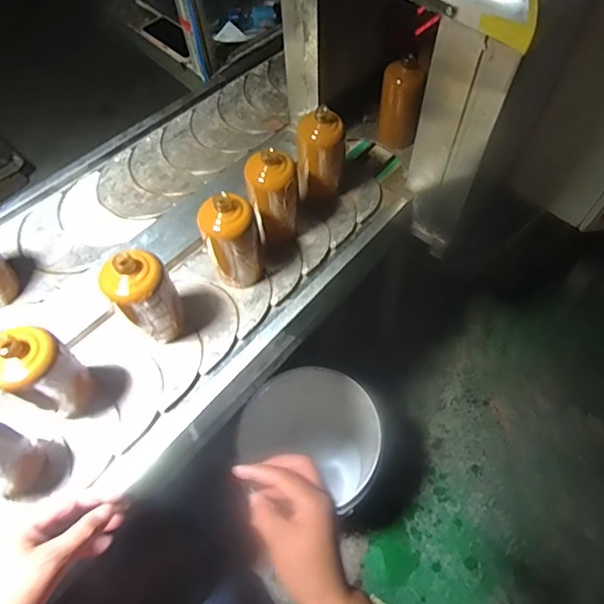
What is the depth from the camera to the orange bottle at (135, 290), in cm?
69.9
